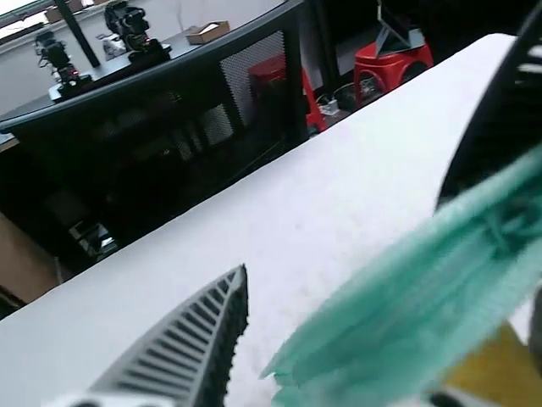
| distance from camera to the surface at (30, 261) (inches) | 46 |
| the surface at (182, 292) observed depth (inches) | 17 |
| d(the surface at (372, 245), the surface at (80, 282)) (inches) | 15 |
